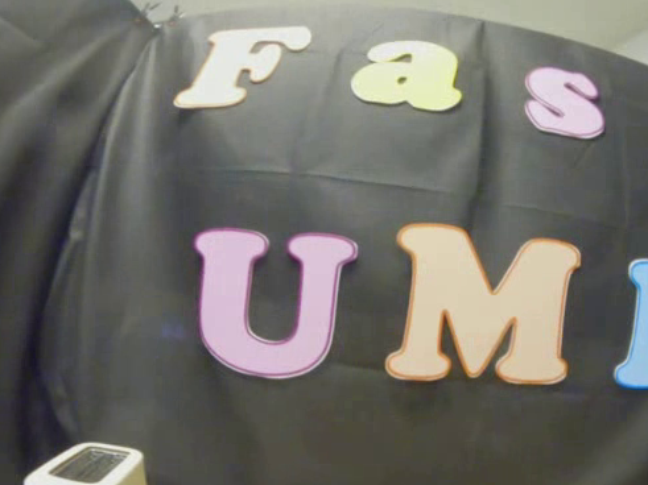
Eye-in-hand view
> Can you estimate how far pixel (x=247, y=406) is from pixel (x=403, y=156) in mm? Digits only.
638
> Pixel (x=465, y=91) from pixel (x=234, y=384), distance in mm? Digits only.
861
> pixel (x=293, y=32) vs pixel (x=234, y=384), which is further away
pixel (x=293, y=32)
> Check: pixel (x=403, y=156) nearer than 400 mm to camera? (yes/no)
no
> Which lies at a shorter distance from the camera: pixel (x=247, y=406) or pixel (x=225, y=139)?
pixel (x=247, y=406)
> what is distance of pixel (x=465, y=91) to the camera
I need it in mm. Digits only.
897
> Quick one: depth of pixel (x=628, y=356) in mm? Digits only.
690
